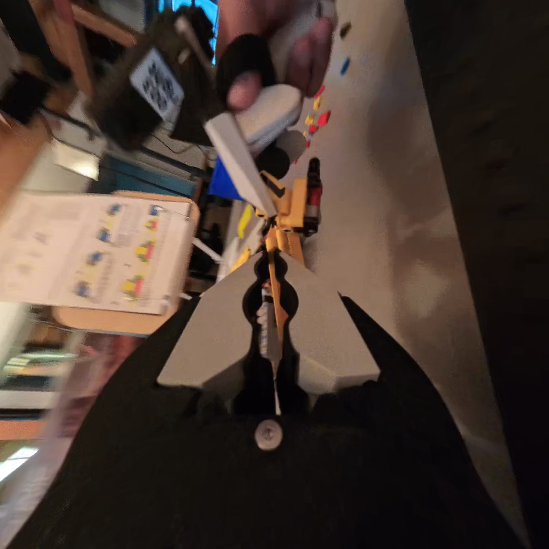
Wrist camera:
1. Can you tell how far the spot at x=403, y=276 is from the camera? Roughly is fine.
The spot at x=403, y=276 sits 15cm from the camera.
2. The spot at x=535, y=130 vs the spot at x=78, y=267: is the first one nearer the camera? Yes or no?
Yes.
3. What's the depth of the spot at x=6, y=71 in this frame? Roughly is fine.
In camera coordinates, the spot at x=6, y=71 has a depth of 60cm.
4. Say the depth of the spot at x=257, y=394. Roughly is fine.
The camera's distance to the spot at x=257, y=394 comes out to 16cm.
5. What is the distance between the camera and the spot at x=216, y=79? Roughly is fine.
The spot at x=216, y=79 lies at roughly 14cm from the camera.
